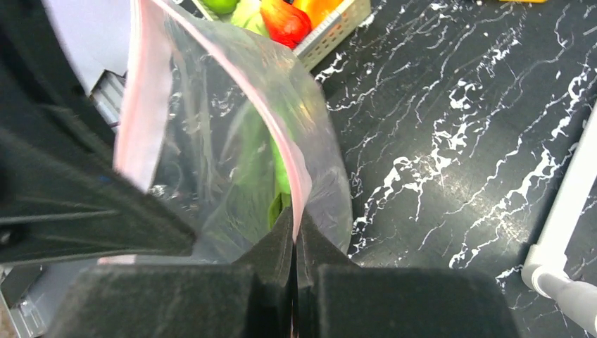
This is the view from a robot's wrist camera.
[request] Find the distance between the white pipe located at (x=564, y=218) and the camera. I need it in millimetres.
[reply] Maybe 341 mm.
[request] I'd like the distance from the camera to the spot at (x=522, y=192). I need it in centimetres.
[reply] Maybe 37.7 cm.
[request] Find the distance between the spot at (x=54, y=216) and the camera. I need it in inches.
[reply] It's 4.7 in away.
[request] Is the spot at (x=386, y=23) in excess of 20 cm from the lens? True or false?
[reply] true
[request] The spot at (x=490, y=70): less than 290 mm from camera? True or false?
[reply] false
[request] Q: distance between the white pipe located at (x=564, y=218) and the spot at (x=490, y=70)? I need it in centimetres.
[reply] Just about 20.6 cm.
